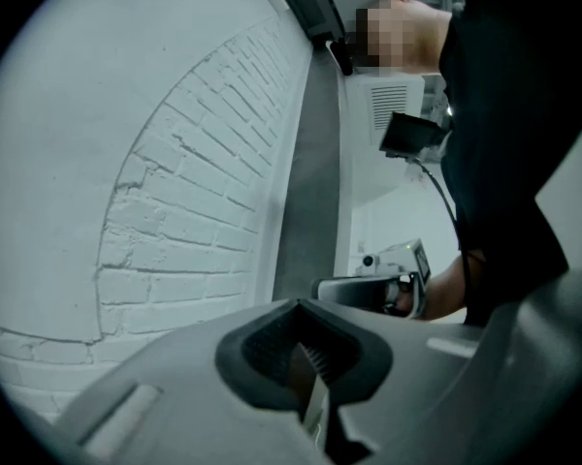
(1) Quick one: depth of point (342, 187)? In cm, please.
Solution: That's 48.5 cm.
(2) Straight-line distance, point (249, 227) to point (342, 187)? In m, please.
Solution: Approximately 0.341 m.
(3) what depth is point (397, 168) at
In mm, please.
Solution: 2108 mm from the camera.
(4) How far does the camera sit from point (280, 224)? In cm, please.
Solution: Its depth is about 52.1 cm.
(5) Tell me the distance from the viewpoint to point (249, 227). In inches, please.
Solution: Approximately 16.7 in.
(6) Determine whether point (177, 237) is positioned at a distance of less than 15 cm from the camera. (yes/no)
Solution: no
